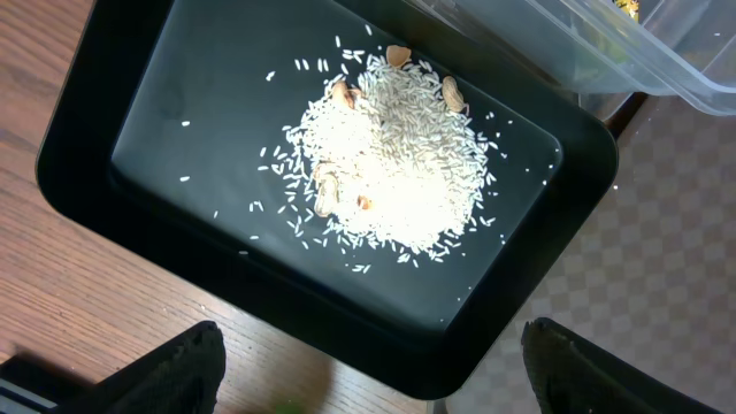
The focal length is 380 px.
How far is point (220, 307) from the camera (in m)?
0.257
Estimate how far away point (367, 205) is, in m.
0.233
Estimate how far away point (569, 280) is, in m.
0.245
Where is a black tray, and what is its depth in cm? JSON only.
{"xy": [407, 321], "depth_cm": 25.6}
